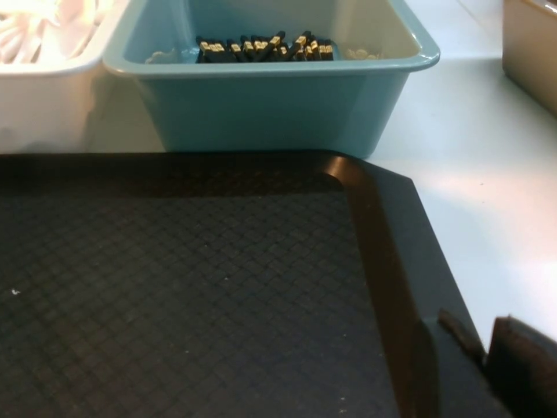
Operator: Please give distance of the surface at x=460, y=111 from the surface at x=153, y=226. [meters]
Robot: approx 0.328 meters
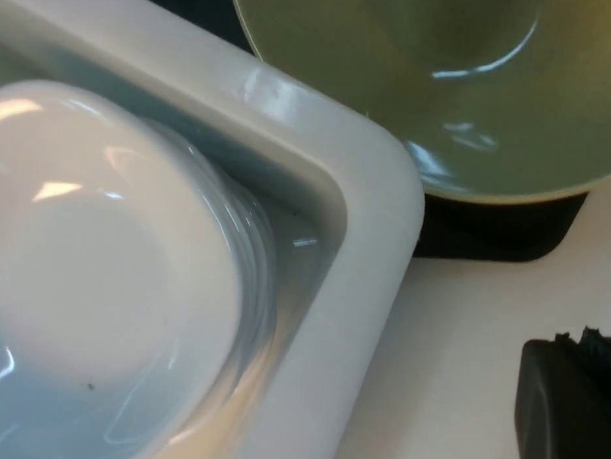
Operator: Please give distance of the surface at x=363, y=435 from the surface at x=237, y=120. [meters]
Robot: approx 0.198 meters
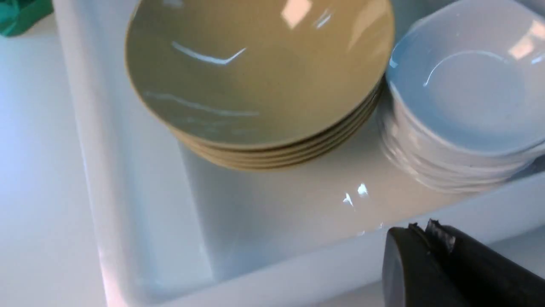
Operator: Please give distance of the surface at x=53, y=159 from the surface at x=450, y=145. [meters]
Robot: approx 0.473 meters
